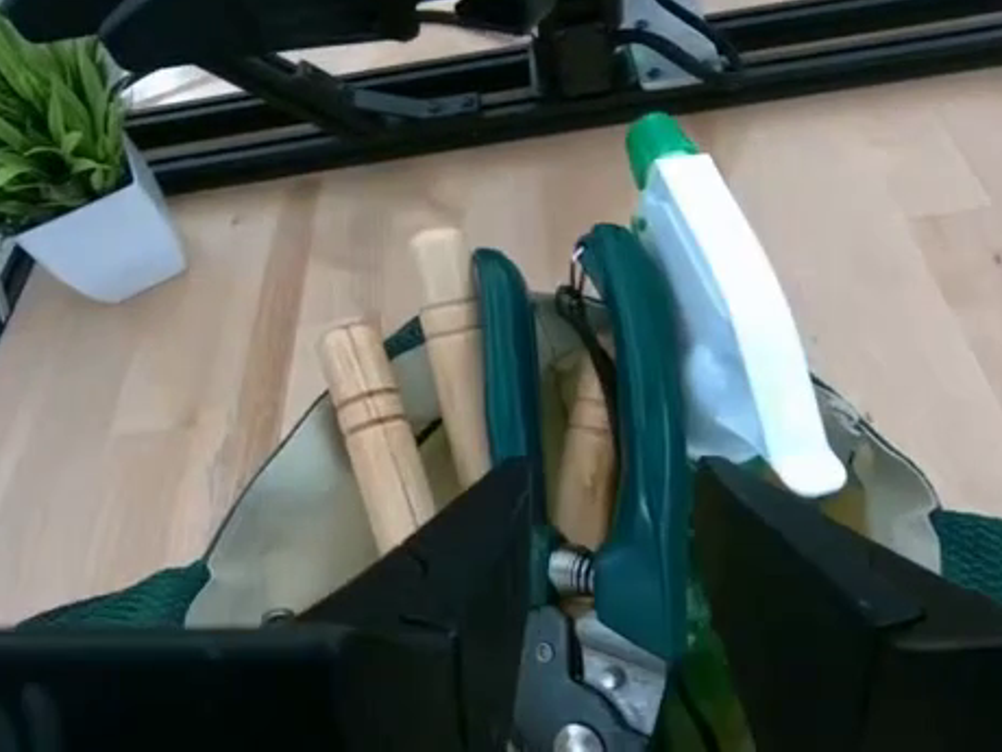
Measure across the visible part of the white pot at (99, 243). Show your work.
Actual size: about 6.9 cm
Edges: (66, 283), (162, 197)
Size in the image = sqrt((162 - 66)^2 + (283 - 197)^2) = 129 px
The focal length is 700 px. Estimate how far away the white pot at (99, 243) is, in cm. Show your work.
Depth = focal length * actual size / size in the image = 700 * 6.9 / 129 = 37.4 cm
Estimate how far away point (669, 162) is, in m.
0.154
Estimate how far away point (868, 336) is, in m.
0.331
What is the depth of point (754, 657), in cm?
8.2
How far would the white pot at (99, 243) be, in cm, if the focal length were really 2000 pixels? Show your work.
Depth = focal length * actual size / size in the image = 2000 * 6.9 / 129 = 107.0 cm
